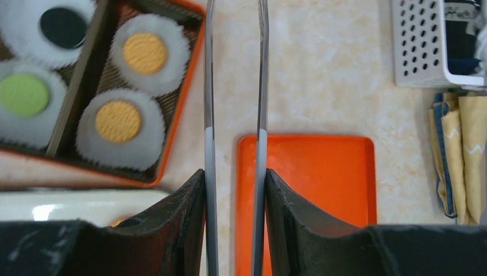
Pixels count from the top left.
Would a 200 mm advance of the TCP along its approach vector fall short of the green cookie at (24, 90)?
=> No
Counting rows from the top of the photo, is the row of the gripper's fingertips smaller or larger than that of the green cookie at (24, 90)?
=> Larger
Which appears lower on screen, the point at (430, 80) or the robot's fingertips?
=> The robot's fingertips
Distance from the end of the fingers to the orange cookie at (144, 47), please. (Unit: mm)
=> 219 mm
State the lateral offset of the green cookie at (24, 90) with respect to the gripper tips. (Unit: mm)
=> 230 mm left
